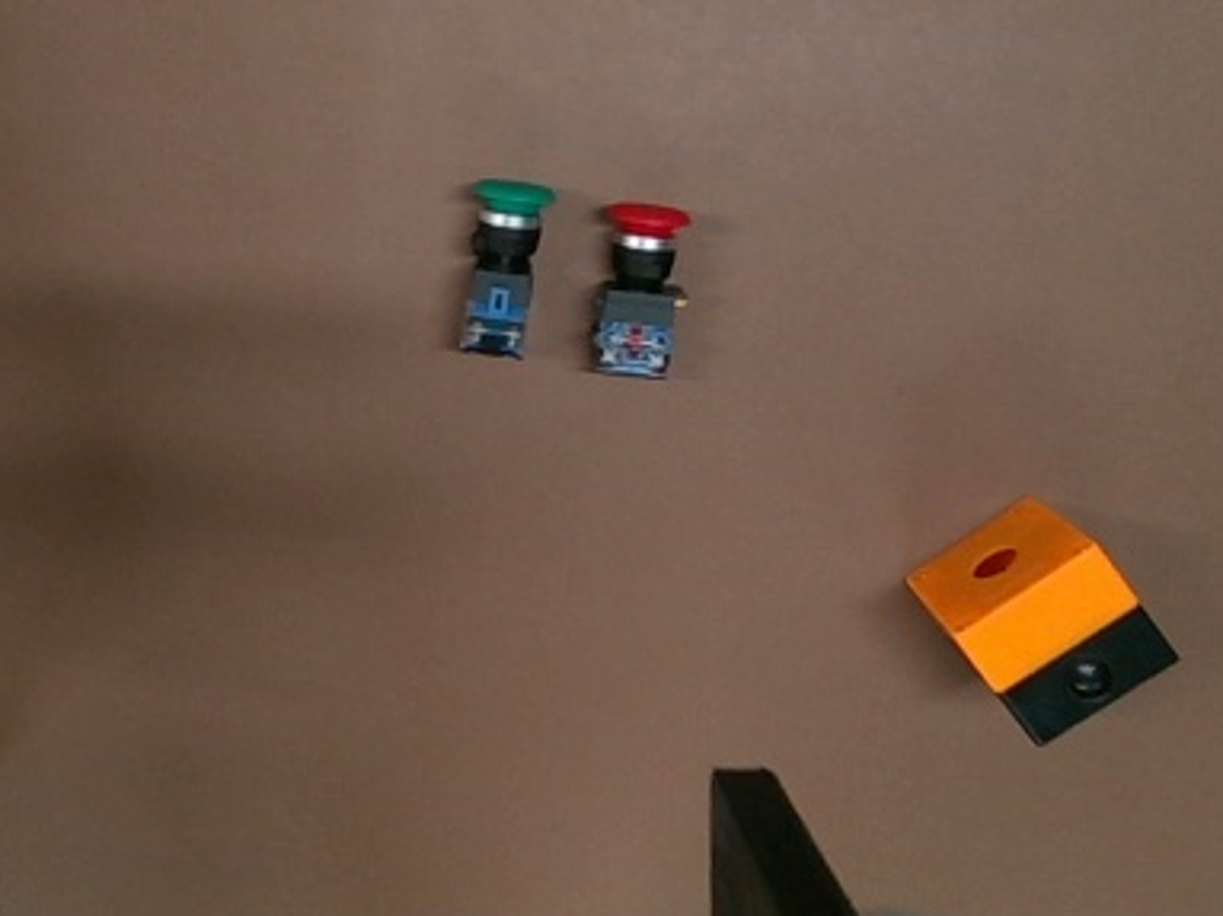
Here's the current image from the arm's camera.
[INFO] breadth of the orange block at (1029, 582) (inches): 2.8
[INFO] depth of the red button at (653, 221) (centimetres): 56.2
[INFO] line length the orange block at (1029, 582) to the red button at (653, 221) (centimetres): 22.6
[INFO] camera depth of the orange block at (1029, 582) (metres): 0.531
